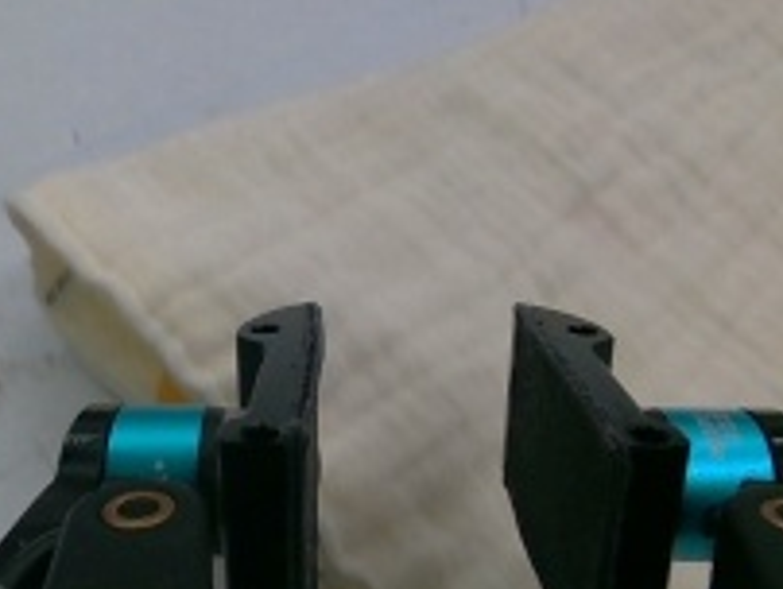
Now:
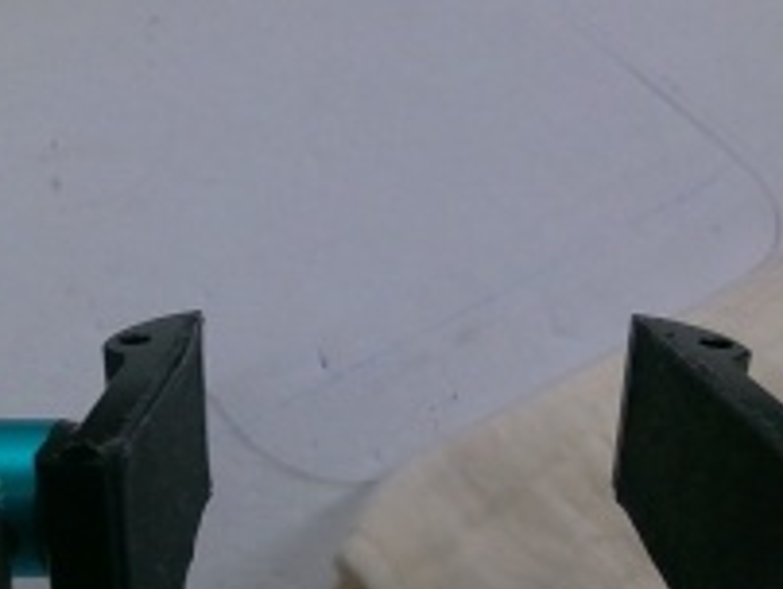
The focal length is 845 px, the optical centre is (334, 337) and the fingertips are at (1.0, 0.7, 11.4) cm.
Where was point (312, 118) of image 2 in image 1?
out of view
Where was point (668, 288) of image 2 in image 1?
[408, 63]
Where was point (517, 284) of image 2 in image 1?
[265, 71]
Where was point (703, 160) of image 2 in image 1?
out of view
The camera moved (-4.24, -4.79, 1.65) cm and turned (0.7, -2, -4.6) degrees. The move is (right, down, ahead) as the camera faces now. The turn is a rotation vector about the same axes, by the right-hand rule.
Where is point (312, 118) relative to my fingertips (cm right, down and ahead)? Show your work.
Same point in image 1: out of view, so can't triangulate
Depth by eye ≈ 20.2 cm
Right of the camera = (x - centre x) × depth / focal length = (312 - 334) × 20.2 / 845 = -0.5 cm
Down from the camera = (y - centre y) × depth / focal length = (118 - 337) × 20.2 / 845 = -5.2 cm
From the fingertips = (right, down, depth) - fingertips = (-0.5, -5.2, 20.2) - (1.0, 0.7, 11.4) = (-1.5, -5.9, 8.8) cm
If I closed now, would that point be between the fingertips? no
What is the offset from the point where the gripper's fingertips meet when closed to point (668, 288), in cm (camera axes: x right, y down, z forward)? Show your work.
Same point in image 1: (408, 63)
Lens distortion: small
Without the rotation = (408, 63) rotated by (-0.7, 2, 4.6) degrees = (459, 81)
Disparity in x = 459 - 668 = -209 px
Pixels from centre = 459 - 334 = 125 px
Depth = (focal length × move right - pixels from centre × move ahead) / disparity = (845 × (-4.24) - 125 × 1.65) / (-209) = (-3582.8 - 206.25) / (-209) = -3789.05 / (-209) = 18.1 cm
Right of the camera = (x - centre x) × depth / focal length = (668 - 334) × 18.1 / 845 = 7.2 cm
Down from the camera = (y - centre y) × depth / focal length = (288 - 337) × 18.1 / 845 = -1.0 cm
From the fingertips = (right, down, depth) - fingertips = (7.2, -1.0, 18.1) - (1.0, 0.7, 11.4) = (6.2, -1.7, 6.7) cm
If I closed now, would that point be between the fingertips? no
